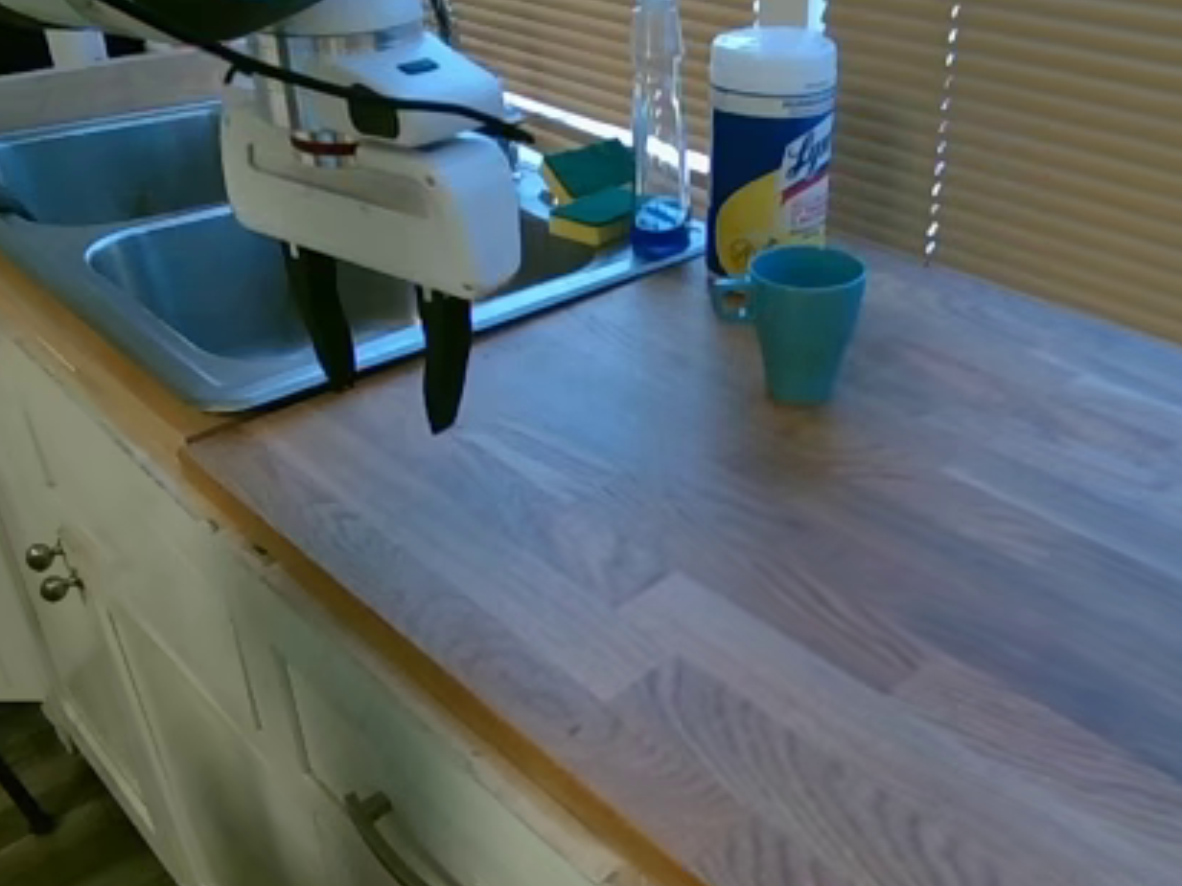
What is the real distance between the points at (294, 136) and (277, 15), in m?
0.110
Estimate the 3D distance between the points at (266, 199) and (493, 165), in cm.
16.1
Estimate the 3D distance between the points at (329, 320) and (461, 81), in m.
0.189
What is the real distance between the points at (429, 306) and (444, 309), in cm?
0.8
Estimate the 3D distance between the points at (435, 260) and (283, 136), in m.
0.116
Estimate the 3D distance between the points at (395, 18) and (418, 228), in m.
0.099
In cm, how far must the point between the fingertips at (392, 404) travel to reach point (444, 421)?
4.8
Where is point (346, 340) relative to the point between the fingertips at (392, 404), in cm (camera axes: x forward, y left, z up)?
0.8, 3.0, 3.9
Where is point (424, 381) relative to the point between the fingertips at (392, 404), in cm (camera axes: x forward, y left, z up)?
-4.5, -2.9, 1.1
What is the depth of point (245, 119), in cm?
61.4
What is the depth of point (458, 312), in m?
0.615
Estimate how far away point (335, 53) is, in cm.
53.3
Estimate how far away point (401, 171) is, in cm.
55.7
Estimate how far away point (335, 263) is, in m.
0.662
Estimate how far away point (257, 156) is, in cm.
62.7
